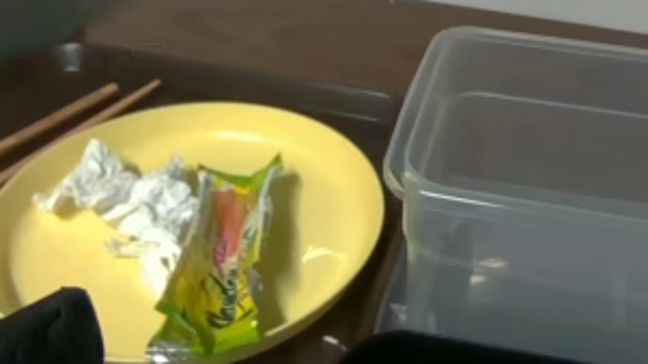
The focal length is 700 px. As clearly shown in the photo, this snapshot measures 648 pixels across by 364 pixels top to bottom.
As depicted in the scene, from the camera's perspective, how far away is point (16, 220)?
0.36m

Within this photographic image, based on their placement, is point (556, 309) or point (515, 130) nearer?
point (556, 309)

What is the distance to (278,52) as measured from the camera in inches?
20.92

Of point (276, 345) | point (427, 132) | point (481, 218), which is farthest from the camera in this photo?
point (276, 345)

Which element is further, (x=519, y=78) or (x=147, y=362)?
(x=519, y=78)

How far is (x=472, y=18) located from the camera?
0.58 meters

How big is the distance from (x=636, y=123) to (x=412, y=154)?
0.14 m

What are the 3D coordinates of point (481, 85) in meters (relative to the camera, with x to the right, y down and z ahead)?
(0.076, -0.047, 0.329)

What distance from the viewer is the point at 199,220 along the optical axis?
1.093 feet

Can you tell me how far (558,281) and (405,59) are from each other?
305mm

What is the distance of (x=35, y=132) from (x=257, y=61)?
15.6cm

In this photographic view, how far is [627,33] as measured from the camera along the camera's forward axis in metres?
0.55

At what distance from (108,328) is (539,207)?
0.19m

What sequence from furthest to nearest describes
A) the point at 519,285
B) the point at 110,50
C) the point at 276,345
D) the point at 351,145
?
1. the point at 110,50
2. the point at 351,145
3. the point at 276,345
4. the point at 519,285

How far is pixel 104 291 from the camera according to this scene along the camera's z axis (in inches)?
13.25

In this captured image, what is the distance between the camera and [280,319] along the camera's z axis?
0.32 m

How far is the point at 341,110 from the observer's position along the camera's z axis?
453 mm

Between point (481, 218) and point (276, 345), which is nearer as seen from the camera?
point (481, 218)

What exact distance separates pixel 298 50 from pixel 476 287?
0.32 m

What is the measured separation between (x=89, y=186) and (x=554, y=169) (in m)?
0.23

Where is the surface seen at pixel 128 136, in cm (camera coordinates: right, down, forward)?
(-10.7, -2.7, 41.2)

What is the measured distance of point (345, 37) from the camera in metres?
0.55

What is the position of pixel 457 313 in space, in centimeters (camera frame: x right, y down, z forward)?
(5.1, 4.9, 26.7)
